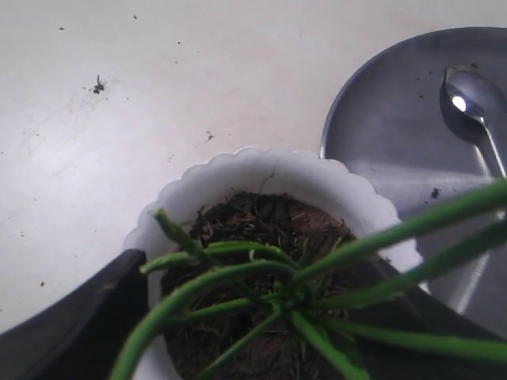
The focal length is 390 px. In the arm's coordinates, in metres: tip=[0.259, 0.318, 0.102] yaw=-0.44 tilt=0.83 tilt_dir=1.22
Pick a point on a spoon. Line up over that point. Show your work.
Spoon: at (469, 102)
Going straight down, the gripper lands at: (265, 324)
Offset right in the picture ≈ 0.146 m
Offset up in the picture ≈ 0.148 m
Picture right, in the arm's axes = (cos(yaw), sin(yaw)) = (cos(-0.44), sin(-0.44)) = (0.905, -0.426)
Picture up, in the arm's axes = (-sin(yaw), cos(yaw)) = (0.426, 0.905)
Move = offset right · picture right + offset up · picture up = 0.146 · (0.905, -0.426) + 0.148 · (0.426, 0.905) = (0.195, 0.072) m
Target = tip + move = (0.259, 0.318) + (0.195, 0.072) = (0.454, 0.390) m
Length of the move = √(0.195² + 0.072²) = 0.208 m
Lined up to begin with (within 0.02 m)? 0.208 ≥ 0.02, so no
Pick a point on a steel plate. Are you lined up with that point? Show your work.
Steel plate: at (396, 119)
Going straight down, the gripper lands at: (265, 324)
Offset right in the picture ≈ 0.095 m
Offset up in the picture ≈ 0.139 m
Picture right, in the arm's axes = (cos(yaw), sin(yaw)) = (cos(-0.44), sin(-0.44)) = (0.905, -0.426)
Picture up, in the arm's axes = (-sin(yaw), cos(yaw)) = (0.426, 0.905)
Move = offset right · picture right + offset up · picture up = 0.095 · (0.905, -0.426) + 0.139 · (0.426, 0.905) = (0.145, 0.085) m
Target = tip + move = (0.259, 0.318) + (0.145, 0.085) = (0.404, 0.403) m
Length of the move = √(0.145² + 0.085²) = 0.168 m
Lined up (within 0.02 m)? 0.168 ≥ 0.02, so no
